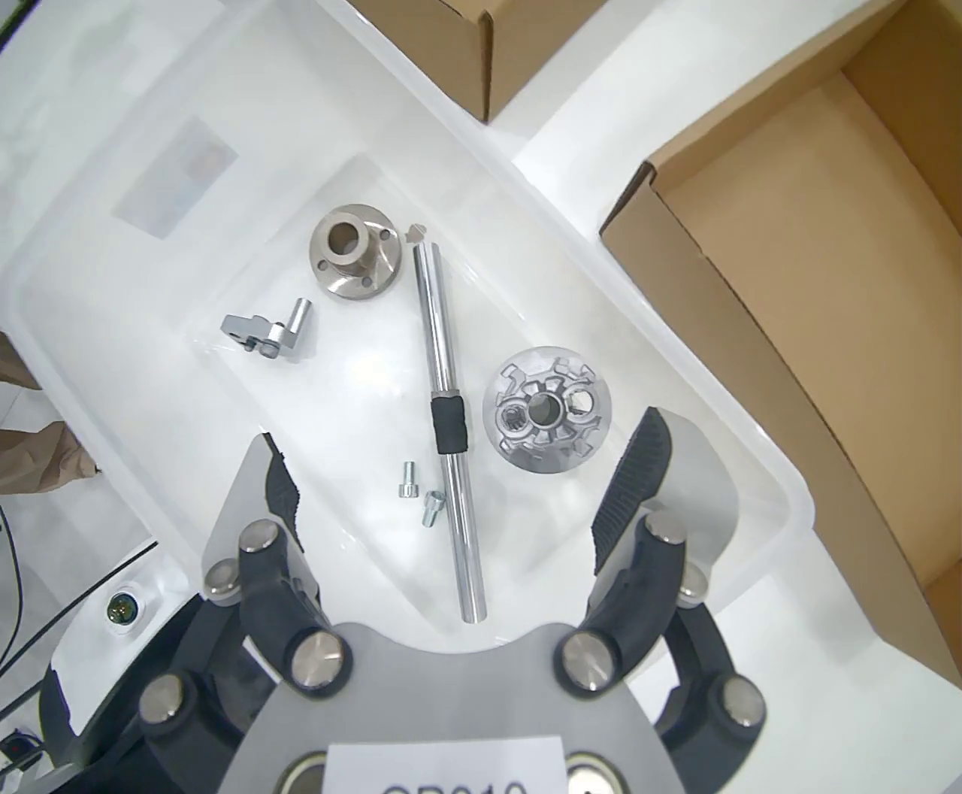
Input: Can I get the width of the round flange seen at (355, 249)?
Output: 5.7 centimeters
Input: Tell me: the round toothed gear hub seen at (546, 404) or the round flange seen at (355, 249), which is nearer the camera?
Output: the round toothed gear hub
